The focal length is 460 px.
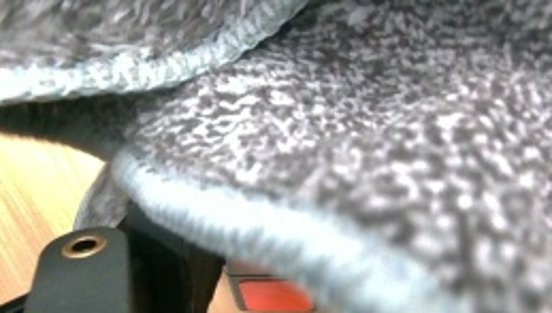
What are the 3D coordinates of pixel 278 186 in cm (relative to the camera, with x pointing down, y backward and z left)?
(0.4, -6.2, -0.1)

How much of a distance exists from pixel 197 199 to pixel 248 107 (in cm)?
1.6

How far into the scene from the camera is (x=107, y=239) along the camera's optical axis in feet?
0.250

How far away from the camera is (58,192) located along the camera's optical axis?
19.3 cm

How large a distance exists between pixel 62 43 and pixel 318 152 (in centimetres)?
4.3

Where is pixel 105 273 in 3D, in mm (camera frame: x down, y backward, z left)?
(16, -69, 24)

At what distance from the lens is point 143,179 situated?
0.073 m

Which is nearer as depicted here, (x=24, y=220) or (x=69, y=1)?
(x=69, y=1)

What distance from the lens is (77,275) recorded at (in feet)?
0.224

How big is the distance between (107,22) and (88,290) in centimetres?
4.0

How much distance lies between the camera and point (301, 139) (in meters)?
0.066

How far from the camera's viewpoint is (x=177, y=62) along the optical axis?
7.5 cm

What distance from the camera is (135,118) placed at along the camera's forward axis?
0.251 ft

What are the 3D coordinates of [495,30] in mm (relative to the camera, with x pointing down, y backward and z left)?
(-21, -72, -37)

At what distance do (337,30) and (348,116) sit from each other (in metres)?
0.017

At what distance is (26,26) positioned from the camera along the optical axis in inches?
2.84

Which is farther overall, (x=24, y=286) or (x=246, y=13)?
(x=24, y=286)

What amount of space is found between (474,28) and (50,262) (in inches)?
2.94

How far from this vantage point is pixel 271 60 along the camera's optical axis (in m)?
0.075

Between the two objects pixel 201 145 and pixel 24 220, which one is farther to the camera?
pixel 24 220
